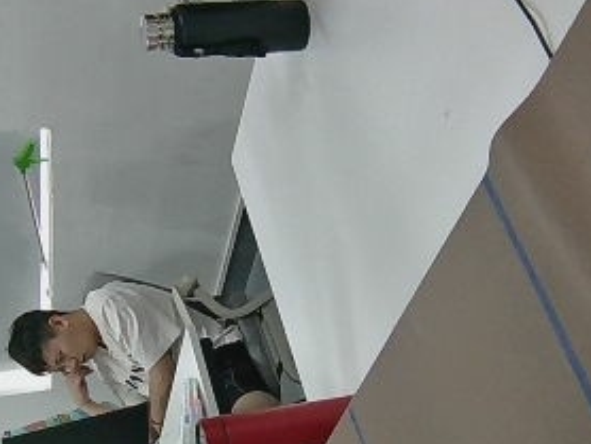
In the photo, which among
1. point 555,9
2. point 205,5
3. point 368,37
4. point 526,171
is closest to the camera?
point 526,171

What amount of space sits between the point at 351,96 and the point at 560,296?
0.61m

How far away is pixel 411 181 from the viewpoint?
1142 mm

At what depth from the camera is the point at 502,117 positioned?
3.144ft

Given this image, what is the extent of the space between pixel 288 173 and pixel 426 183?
443 millimetres

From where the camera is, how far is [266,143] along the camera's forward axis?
1.59 metres

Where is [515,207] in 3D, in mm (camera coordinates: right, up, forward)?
(165, 10, 756)

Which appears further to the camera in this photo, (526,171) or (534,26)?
(534,26)

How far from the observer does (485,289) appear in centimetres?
80.7

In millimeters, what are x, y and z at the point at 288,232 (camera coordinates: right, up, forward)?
(-12, -17, 1545)

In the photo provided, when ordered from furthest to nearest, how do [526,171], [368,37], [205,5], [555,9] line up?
[205,5]
[368,37]
[555,9]
[526,171]

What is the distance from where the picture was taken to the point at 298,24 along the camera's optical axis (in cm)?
137.7

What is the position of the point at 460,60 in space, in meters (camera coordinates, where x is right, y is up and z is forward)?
(0.164, 0.160, 1.021)

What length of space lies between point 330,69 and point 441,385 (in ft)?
1.86

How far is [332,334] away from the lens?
1.41m

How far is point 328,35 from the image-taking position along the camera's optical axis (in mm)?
1329

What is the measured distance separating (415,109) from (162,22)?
0.40 meters

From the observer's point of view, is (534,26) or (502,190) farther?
(534,26)

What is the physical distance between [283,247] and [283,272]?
4.3cm

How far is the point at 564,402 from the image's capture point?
71.7 centimetres

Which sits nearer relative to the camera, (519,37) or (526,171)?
(526,171)

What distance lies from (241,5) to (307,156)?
0.754ft

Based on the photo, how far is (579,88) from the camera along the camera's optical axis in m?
0.67
